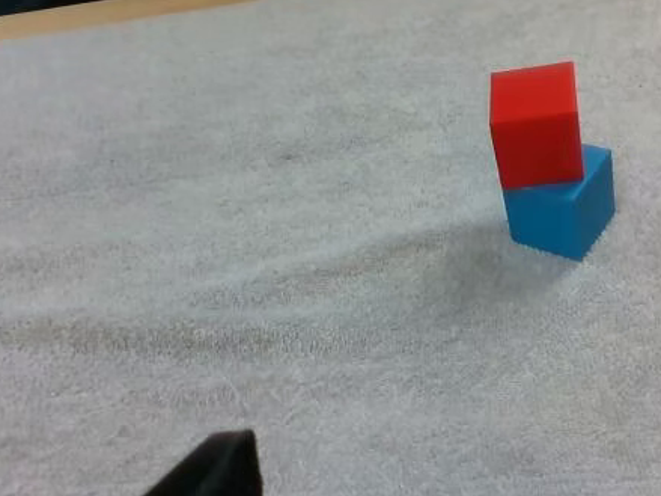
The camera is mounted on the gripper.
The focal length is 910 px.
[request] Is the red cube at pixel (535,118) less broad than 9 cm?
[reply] Yes.
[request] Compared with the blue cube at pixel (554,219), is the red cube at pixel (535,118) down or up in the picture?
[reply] Up.
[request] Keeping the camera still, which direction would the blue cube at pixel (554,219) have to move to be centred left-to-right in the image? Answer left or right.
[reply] Left.
